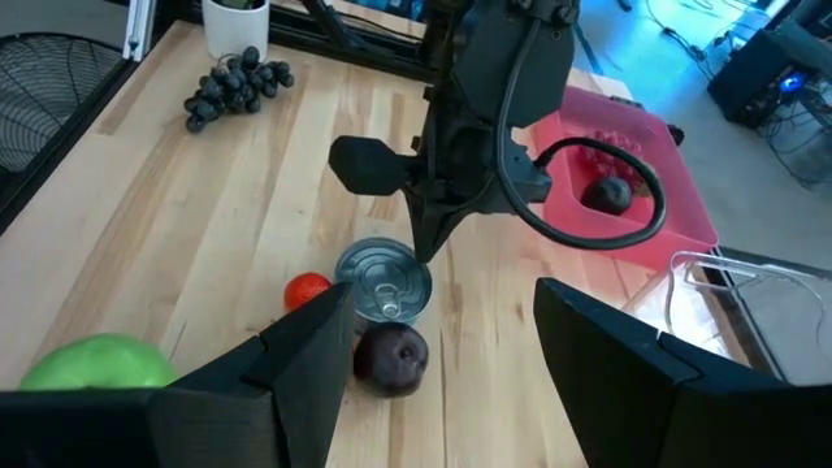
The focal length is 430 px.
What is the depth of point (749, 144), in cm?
285.6
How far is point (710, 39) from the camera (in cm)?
382.9
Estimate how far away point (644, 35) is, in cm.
365.5
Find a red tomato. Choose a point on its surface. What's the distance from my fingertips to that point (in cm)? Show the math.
Where the fingertips would meet: pixel (455, 302), depth ≈ 10.9 cm
Red tomato: pixel (310, 284), depth ≈ 34.3 cm
Forward = object depth - fingertip depth = 34.3 - 10.9 = 23.4 cm
Right of the fingertips ≈ -9.5 cm
Down from the fingertips ≈ 2.5 cm
Total distance = √(forward² + right² + down²) = √(23.4² + (-9.5)² + 2.5²) = 25.4 cm
